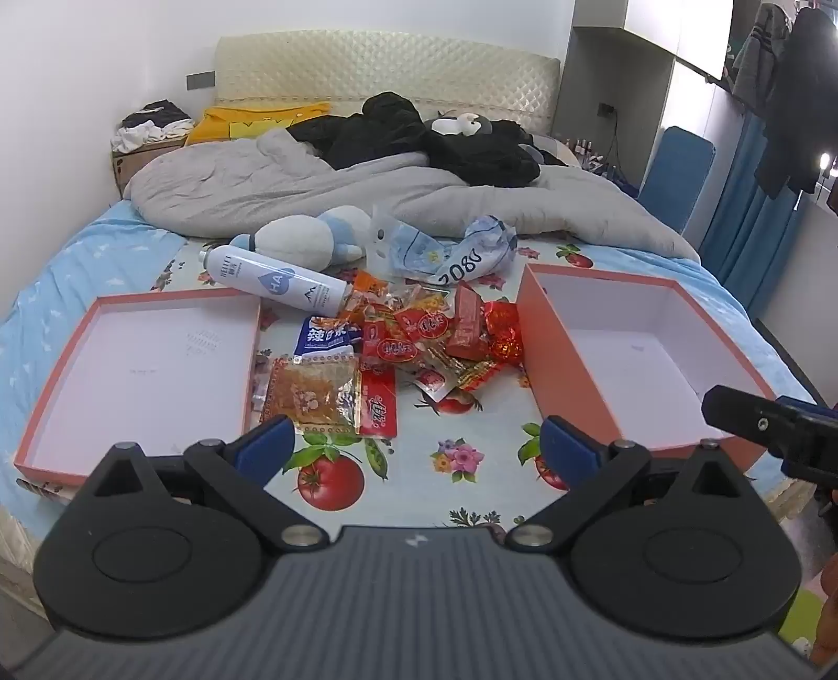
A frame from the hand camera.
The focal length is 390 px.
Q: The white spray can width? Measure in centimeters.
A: 5.6 cm
